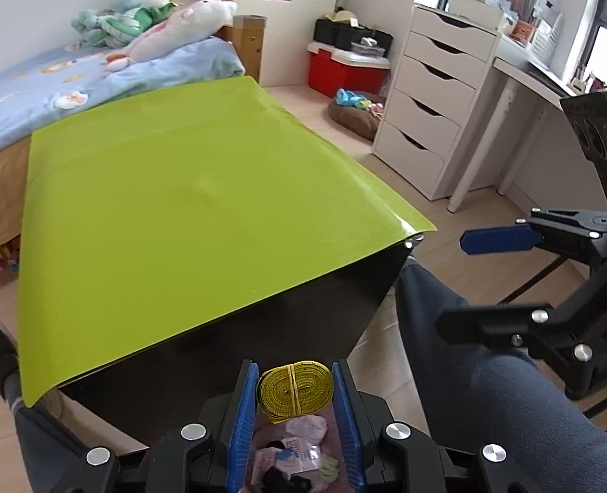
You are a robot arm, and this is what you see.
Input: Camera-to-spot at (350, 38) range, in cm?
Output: approx. 151.6 centimetres
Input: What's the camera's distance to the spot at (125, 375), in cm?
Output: approx. 21.7 centimetres
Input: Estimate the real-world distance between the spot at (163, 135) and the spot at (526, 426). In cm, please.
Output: approx. 59.3 centimetres
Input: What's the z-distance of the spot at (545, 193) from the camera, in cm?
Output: approx. 117.6 centimetres
